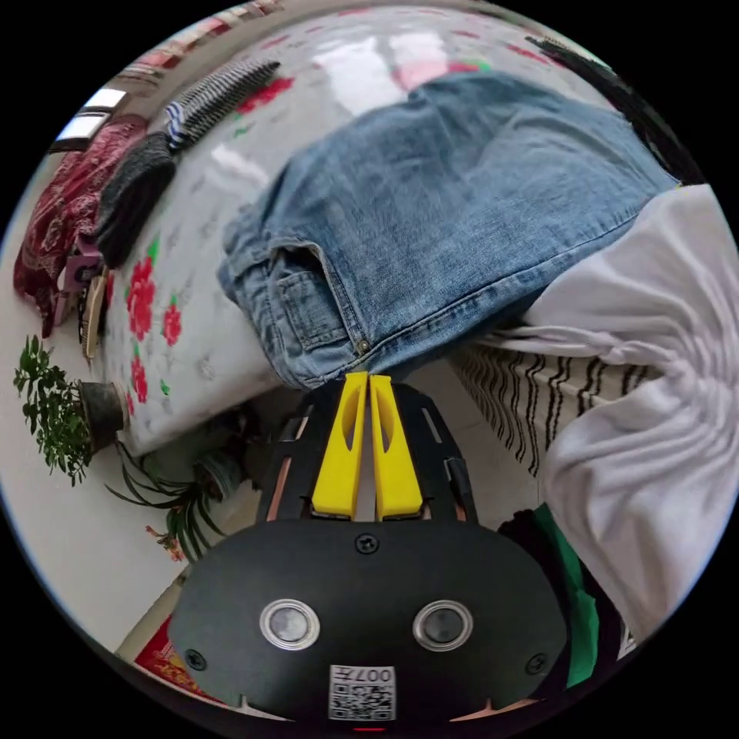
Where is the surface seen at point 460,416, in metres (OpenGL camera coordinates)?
(0.484, -0.222, -1.126)

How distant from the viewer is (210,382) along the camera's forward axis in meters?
0.32

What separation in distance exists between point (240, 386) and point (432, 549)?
387 millimetres

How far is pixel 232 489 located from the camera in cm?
104.2

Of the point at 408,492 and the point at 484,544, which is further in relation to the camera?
the point at 408,492

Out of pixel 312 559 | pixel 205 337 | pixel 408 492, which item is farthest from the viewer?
pixel 205 337

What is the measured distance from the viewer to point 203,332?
0.29 m

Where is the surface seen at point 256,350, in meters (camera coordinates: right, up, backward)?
(-0.169, 0.036, -0.289)

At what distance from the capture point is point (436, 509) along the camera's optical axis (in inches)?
2.37

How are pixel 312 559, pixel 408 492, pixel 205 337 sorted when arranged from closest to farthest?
pixel 312 559 < pixel 408 492 < pixel 205 337

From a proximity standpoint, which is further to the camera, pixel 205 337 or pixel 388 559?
pixel 205 337

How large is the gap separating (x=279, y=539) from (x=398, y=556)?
0.103 ft

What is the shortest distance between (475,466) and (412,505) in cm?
131.3

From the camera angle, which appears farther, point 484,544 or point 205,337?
point 205,337

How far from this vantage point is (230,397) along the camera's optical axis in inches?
14.50

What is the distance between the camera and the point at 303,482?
0.07 m

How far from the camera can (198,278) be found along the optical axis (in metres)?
0.28

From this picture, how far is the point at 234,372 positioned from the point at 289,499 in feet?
1.06

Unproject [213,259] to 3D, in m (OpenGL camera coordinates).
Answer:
(-0.266, 0.194, -0.272)

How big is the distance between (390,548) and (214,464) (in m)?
1.42

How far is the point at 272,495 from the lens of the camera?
6.1 cm

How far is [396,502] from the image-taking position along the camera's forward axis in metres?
0.06

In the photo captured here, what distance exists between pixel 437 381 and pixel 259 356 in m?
0.96
